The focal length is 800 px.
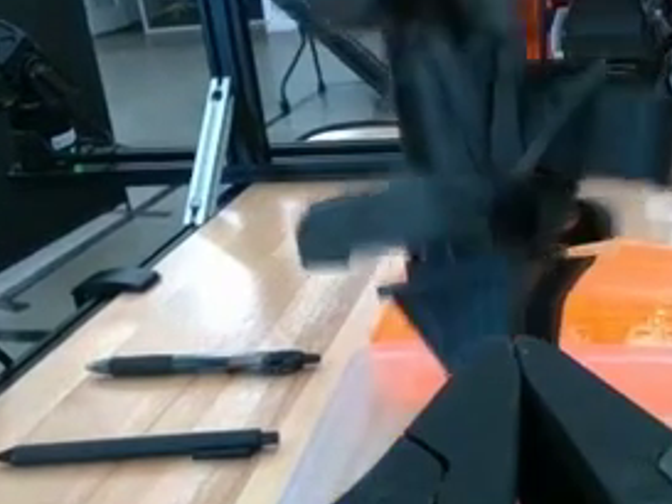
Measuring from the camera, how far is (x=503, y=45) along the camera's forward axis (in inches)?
11.36

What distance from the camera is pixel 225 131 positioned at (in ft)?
2.507

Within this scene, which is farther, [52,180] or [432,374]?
[52,180]

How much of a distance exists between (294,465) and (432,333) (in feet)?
0.421

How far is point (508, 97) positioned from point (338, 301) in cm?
27.7

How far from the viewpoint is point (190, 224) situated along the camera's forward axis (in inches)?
28.29

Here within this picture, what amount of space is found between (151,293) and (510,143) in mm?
373

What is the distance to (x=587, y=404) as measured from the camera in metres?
0.080

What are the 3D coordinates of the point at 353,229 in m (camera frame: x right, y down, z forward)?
(0.006, -0.007, 0.241)

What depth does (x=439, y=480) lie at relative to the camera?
0.215 ft

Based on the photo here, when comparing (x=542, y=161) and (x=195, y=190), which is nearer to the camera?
(x=542, y=161)

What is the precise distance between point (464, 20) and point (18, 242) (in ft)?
9.605

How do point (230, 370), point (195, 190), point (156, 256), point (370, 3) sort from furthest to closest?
1. point (195, 190)
2. point (156, 256)
3. point (230, 370)
4. point (370, 3)

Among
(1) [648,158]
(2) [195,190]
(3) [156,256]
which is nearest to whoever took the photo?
(1) [648,158]

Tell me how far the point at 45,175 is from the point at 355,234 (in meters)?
0.731

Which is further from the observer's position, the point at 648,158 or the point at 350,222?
the point at 648,158

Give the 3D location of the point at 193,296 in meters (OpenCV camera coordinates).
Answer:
(-0.099, 0.031, 0.584)

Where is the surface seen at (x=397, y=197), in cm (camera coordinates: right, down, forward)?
(1.9, -1.6, 23.4)

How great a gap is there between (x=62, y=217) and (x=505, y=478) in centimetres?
329.4

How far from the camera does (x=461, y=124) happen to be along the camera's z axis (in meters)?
0.283

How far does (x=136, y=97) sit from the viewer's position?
419.3 cm

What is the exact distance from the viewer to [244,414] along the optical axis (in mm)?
433

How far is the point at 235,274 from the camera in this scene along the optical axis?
606 mm
